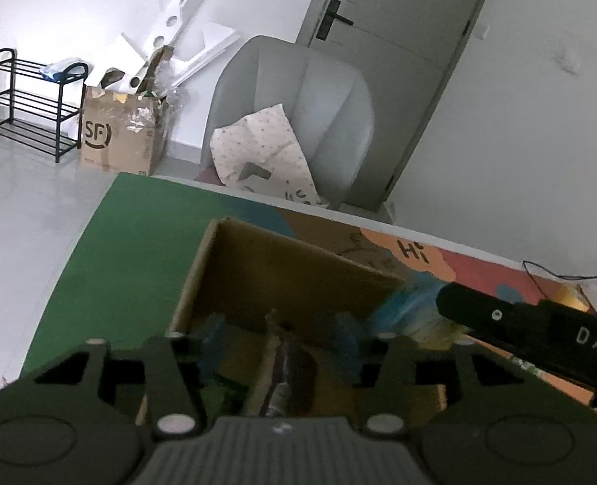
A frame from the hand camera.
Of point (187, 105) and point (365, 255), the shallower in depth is point (365, 255).
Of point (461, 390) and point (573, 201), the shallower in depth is point (461, 390).
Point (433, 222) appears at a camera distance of 173 centimeters.
